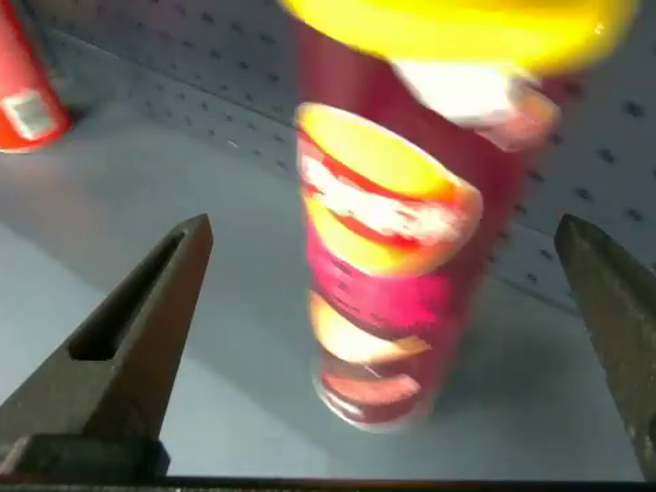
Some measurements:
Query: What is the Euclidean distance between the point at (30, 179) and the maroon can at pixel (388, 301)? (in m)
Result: About 0.345 meters
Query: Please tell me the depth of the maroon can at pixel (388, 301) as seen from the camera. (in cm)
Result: About 13.7 centimeters
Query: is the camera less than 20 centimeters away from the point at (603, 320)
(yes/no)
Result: Yes
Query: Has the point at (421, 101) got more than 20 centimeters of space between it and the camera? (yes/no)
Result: No
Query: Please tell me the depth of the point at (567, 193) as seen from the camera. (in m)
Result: About 0.244 meters
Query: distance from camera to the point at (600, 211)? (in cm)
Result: About 23.9 centimeters
